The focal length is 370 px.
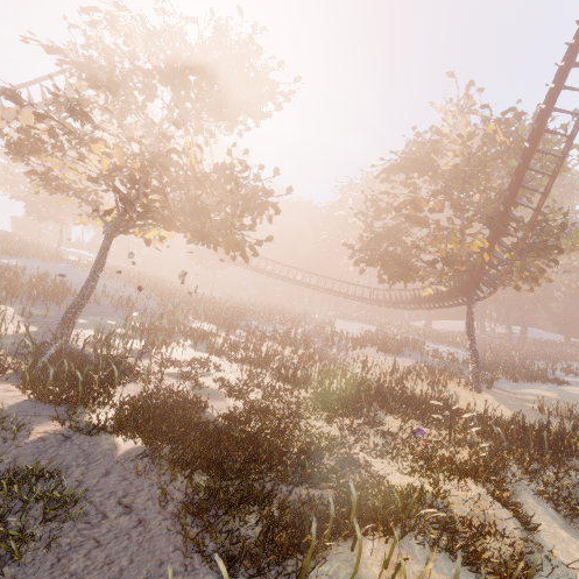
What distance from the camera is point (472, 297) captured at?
25.8m

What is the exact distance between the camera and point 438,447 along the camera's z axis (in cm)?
1455

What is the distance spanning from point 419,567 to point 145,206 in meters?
14.3

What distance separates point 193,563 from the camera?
646cm

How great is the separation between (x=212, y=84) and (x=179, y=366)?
12428 millimetres

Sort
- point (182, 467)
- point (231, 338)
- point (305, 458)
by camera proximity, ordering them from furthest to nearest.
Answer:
point (231, 338) → point (305, 458) → point (182, 467)

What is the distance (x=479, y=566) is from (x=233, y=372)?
13.3m

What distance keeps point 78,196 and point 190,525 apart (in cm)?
1449

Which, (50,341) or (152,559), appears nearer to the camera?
(152,559)

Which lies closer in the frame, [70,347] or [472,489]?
[472,489]

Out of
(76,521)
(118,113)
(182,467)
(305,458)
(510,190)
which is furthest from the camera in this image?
(510,190)

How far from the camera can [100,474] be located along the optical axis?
8630 millimetres

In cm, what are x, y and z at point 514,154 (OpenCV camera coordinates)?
(1446, -869, 2279)

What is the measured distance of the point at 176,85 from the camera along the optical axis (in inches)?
589

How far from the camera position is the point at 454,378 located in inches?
1117

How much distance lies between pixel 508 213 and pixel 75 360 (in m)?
21.5

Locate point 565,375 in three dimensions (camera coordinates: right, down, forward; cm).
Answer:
(2891, 896, 3758)

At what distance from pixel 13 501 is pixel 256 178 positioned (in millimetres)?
13460

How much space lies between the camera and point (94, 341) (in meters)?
16.9

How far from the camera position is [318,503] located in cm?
896

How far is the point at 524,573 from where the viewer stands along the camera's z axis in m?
8.08

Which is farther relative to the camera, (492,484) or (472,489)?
(492,484)

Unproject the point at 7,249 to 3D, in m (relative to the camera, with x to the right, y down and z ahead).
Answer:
(-25.52, -3.69, 35.45)
